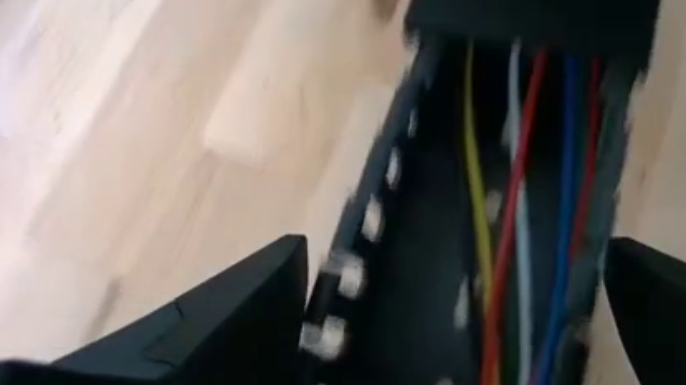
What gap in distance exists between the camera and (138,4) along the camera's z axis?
0.200m

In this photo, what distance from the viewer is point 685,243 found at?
0.122 meters

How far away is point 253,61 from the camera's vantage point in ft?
0.581

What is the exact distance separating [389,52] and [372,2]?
0.020 metres

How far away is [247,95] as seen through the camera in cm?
17.4

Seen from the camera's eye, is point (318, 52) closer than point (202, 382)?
No

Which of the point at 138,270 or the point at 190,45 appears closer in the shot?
the point at 138,270

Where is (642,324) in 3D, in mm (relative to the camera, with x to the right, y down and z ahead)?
(51, 23, 86)

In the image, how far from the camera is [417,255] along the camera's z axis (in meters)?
0.129

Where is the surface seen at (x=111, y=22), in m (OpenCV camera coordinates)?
(-0.082, -0.061, 0.200)

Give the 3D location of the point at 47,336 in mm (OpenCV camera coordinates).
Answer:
(-84, 41, 167)

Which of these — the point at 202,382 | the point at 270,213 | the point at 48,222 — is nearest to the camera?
the point at 202,382

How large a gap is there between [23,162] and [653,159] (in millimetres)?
195

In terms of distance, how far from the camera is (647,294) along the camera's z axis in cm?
8.5

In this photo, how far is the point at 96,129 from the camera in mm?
186

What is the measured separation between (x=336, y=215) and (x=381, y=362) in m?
0.043

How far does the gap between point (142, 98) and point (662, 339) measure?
0.544ft

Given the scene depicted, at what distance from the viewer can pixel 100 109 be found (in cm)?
18.9

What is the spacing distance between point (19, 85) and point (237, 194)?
0.326ft

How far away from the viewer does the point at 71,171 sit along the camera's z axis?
0.184 meters

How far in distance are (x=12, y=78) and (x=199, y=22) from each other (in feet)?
0.236

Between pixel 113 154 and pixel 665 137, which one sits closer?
pixel 665 137

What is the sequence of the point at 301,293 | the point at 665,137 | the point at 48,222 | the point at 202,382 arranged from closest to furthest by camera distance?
the point at 202,382, the point at 301,293, the point at 665,137, the point at 48,222
